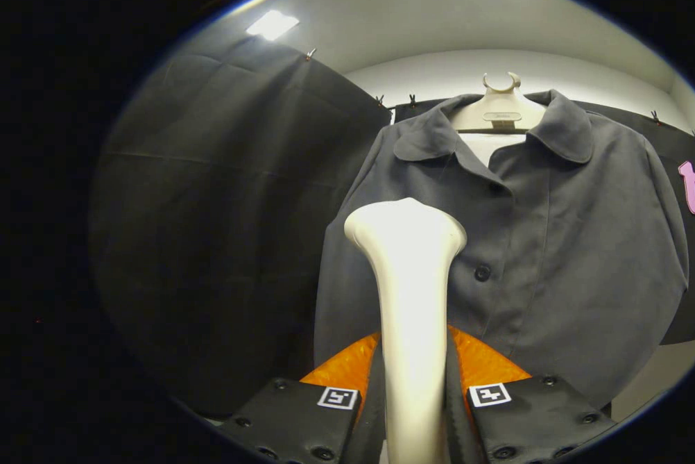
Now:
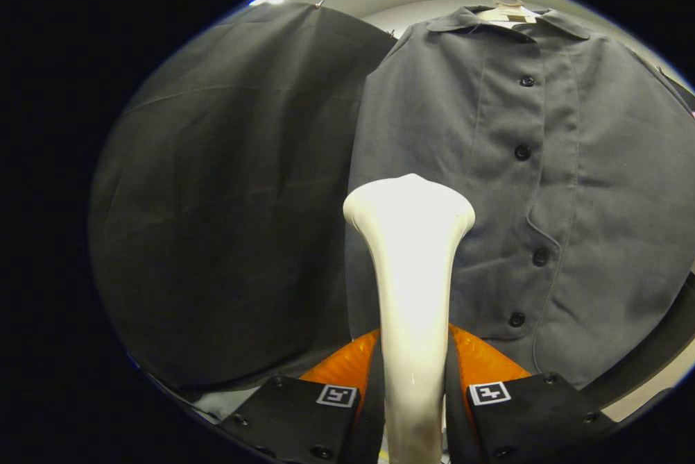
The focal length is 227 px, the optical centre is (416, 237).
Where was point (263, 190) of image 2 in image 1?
[241, 281]
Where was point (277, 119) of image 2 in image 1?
[255, 208]
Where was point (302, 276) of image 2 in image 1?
[278, 359]
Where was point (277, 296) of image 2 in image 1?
[255, 374]
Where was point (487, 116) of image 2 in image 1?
hidden
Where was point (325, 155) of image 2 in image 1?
[302, 247]
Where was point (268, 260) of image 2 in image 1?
[247, 344]
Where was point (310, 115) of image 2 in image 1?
[288, 205]
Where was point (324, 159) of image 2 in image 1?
[300, 252]
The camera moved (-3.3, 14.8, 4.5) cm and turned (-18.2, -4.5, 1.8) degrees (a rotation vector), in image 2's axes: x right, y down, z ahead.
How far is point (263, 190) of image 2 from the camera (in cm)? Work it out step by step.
Match in image 1: (241, 281)
Lens distortion: too large to triangulate
Depth ≈ 55.3 cm
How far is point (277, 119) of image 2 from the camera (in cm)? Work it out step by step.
Match in image 1: (255, 208)
Lens distortion: too large to triangulate
Depth ≈ 51.7 cm
